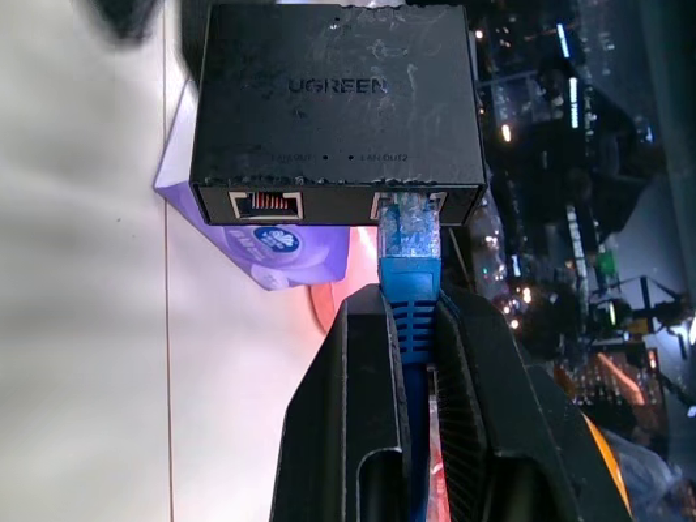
(1) Estimate the distance from the camera to pixel (255,12). Give it in cm. A rough figure will do.
Solution: Approximately 10 cm
(2) Is pixel (209,337) set back farther from the camera than pixel (106,122)?
Solution: Yes
(3) How much distance separates the camera from pixel (21,167) in cm? A rough figure will do.
Solution: Approximately 22 cm
(4) Under 20 cm from the camera, pixel (460,20)?
Solution: Yes
